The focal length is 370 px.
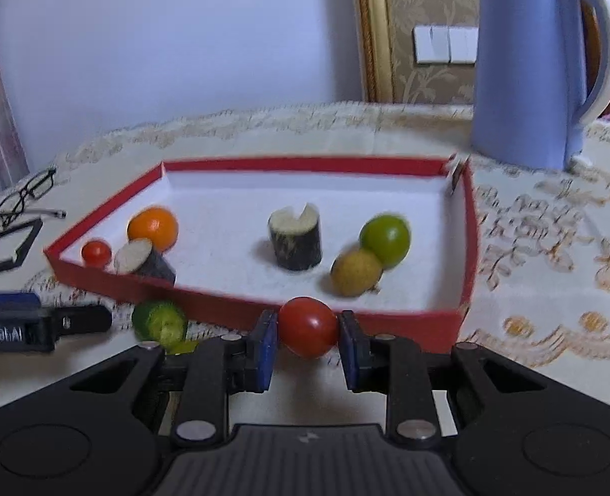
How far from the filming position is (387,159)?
32.2 centimetres

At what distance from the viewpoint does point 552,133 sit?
327mm

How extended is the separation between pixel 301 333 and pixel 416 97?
0.878 metres

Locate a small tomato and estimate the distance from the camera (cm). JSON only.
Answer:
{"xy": [96, 252], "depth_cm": 27.8}

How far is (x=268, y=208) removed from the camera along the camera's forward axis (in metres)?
0.339

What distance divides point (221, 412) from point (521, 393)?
0.191 ft

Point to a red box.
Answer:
(391, 329)

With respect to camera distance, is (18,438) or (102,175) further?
(102,175)

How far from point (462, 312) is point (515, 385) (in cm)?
9.2

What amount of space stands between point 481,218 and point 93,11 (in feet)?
3.843

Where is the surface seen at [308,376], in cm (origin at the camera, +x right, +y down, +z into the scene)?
(0.2, 6.6, 18.5)

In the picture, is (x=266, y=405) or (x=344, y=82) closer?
(x=266, y=405)

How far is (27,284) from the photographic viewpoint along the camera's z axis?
28.3 cm

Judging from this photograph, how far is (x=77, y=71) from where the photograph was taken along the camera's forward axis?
0.927m

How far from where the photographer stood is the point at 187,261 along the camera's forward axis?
11.19 inches

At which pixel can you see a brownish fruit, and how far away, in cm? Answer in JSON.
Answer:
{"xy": [356, 272], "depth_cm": 21.5}

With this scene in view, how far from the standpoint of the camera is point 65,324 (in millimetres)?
172

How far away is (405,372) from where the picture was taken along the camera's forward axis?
7.8 centimetres

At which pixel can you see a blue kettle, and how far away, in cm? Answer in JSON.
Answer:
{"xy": [532, 71], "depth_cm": 30.5}

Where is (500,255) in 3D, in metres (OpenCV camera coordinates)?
(0.141, 0.006, 0.244)

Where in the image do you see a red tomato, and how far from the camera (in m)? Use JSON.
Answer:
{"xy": [308, 325], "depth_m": 0.130}

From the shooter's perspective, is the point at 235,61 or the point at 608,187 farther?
the point at 235,61
